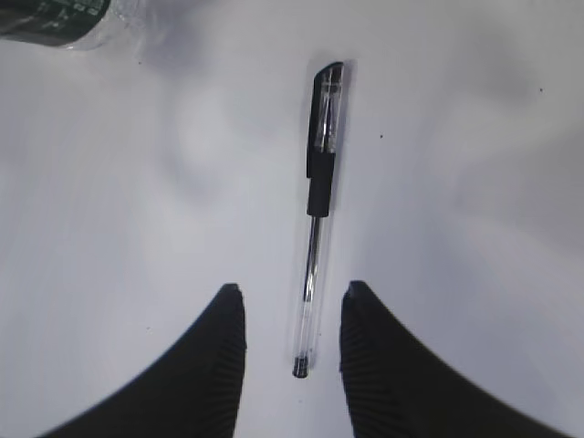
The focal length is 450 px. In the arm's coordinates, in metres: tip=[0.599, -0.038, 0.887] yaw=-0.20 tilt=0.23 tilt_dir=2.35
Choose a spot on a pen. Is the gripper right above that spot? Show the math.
Pen: at (319, 182)
Going straight down, the gripper lands at: (321, 201)
Gap right in the picture ≈ -0.001 m
Gap up in the picture ≈ 0.009 m
Picture right, in the arm's axes = (cos(yaw), sin(yaw)) = (cos(-0.20), sin(-0.20)) = (0.980, -0.199)
Picture up, in the arm's axes = (-sin(yaw), cos(yaw)) = (0.199, 0.980)
Move = gap right · picture right + gap up · picture up = -0.001 · (0.980, -0.199) + 0.009 · (0.199, 0.980) = (0.001, 0.009) m
New position = tip + move = (0.599, -0.038) + (0.001, 0.009) = (0.600, -0.029) m
Distance to move = √(0.001² + 0.009²) = 0.009 m
Lined up (within 0.02 m)? 0.009 < 0.02, so yes
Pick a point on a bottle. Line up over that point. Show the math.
Bottle: at (55, 18)
Going straight down, the gripper lands at: (321, 201)
Gap right in the picture ≈ -0.099 m
Gap up in the picture ≈ 0.076 m
Picture right, in the arm's axes = (cos(yaw), sin(yaw)) = (cos(-0.20), sin(-0.20)) = (0.980, -0.199)
Picture up, in the arm's axes = (-sin(yaw), cos(yaw)) = (0.199, 0.980)
Move = gap right · picture right + gap up · picture up = -0.099 · (0.980, -0.199) + 0.076 · (0.199, 0.980) = (-0.082, 0.094) m
New position = tip + move = (0.599, -0.038) + (-0.082, 0.094) = (0.517, 0.056) m
Distance to move = √((-0.082)² + 0.094²) = 0.125 m
Lined up already (within 0.02 m)? 0.125 ≥ 0.02, so no
